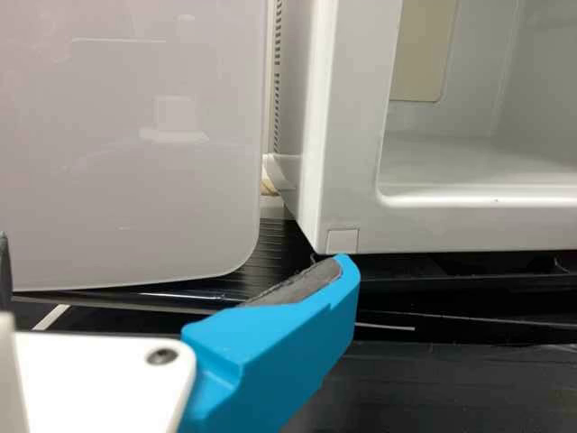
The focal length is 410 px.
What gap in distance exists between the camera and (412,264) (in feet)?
0.830

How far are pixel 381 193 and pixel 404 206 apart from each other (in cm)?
1.5

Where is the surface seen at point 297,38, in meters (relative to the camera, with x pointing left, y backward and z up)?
(-0.006, -0.252, 0.110)

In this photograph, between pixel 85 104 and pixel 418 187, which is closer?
pixel 85 104

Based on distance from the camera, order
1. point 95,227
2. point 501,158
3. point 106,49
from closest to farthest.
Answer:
point 106,49 → point 95,227 → point 501,158

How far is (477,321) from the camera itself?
26.1 centimetres

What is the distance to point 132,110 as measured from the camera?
226mm

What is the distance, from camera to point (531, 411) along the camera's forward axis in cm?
18.3

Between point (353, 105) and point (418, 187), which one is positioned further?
point (418, 187)

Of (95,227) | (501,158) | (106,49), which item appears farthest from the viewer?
(501,158)

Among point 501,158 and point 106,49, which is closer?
point 106,49

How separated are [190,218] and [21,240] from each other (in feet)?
0.338

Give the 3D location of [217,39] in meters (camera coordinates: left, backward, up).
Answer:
(0.037, -0.215, 0.093)

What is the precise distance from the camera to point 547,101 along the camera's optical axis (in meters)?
0.437

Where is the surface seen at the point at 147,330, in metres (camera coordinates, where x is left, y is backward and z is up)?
(0.093, -0.269, -0.076)

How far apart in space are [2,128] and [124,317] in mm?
138

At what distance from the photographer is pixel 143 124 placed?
22.9 cm

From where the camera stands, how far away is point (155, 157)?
0.776ft

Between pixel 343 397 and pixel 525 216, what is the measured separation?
0.158m

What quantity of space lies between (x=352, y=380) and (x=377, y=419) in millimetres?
23

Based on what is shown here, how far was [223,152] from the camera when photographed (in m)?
0.239

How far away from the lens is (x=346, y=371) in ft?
0.667

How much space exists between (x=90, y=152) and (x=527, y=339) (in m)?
0.294
